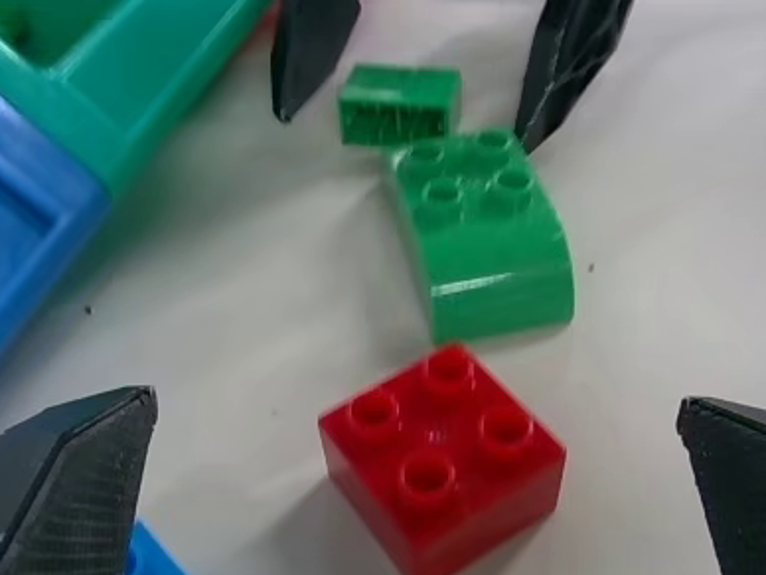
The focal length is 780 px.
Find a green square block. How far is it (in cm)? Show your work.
Position in the image: (486, 238)
Edge pixels: (410, 251), (558, 217)
Size in pixels = sqrt((558 - 410)^2 + (251 - 217)^2) = 152 px
True size: about 3.4 cm
Depth = focal length * true size / size in pixels = 780 * 3.4 / 152 = 17.4 cm
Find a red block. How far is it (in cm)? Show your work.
Position in the image: (441, 461)
Edge pixels: (393, 377), (499, 544)
Size in pixels = sqrt((499 - 393)^2 + (544 - 377)^2) = 198 px
True size: about 3.5 cm
Depth = focal length * true size / size in pixels = 780 * 3.5 / 198 = 13.8 cm
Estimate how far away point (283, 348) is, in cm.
17.6
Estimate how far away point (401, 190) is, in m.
0.187
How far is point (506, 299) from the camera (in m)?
0.167
